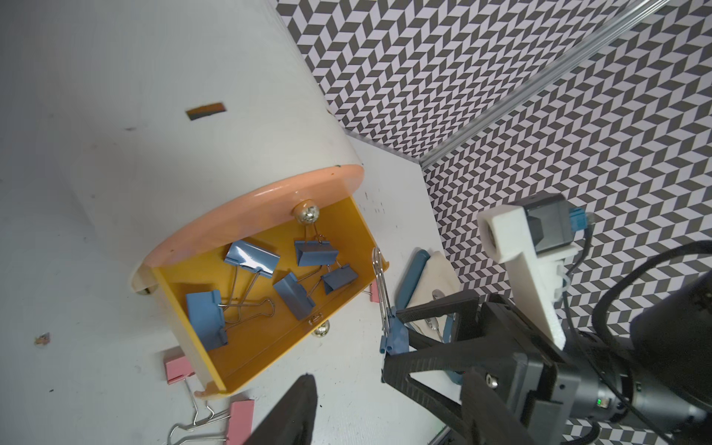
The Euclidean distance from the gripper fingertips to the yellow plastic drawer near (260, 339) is 22.4 cm.
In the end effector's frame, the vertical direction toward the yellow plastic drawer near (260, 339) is down.
